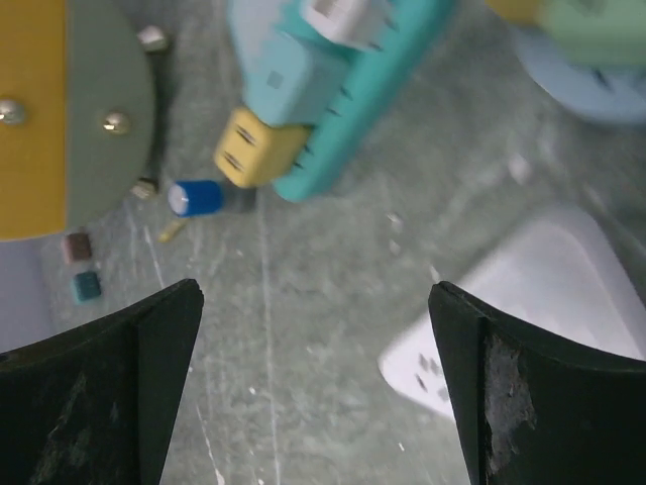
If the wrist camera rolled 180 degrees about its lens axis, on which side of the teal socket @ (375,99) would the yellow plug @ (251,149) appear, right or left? right
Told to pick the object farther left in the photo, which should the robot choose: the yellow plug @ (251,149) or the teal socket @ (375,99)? the yellow plug
